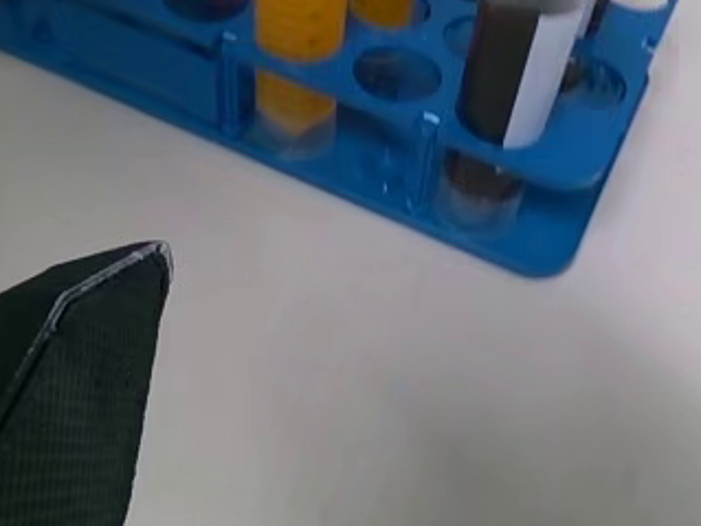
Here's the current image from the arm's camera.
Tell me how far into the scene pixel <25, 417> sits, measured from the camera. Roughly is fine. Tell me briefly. Around 3 inches.
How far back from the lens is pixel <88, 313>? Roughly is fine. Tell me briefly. 3 inches, roughly.
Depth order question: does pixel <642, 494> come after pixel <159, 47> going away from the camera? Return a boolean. false
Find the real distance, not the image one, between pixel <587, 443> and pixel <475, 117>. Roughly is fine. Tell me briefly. 4 inches or so.
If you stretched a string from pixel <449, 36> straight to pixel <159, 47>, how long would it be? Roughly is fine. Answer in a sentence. I get 4 inches.
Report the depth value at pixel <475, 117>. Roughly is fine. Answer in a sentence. I'd say 10 inches.
